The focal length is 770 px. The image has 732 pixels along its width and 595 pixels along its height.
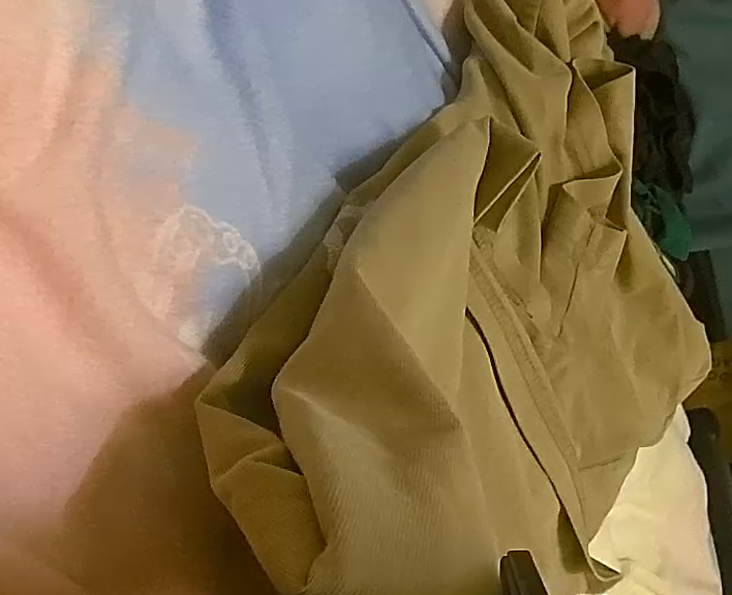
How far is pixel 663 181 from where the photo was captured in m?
1.319

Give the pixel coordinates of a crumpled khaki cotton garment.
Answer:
(458,326)

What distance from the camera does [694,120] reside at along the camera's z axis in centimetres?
149.2

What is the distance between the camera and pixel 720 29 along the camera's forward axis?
53.55 inches

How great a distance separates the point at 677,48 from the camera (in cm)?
141.3
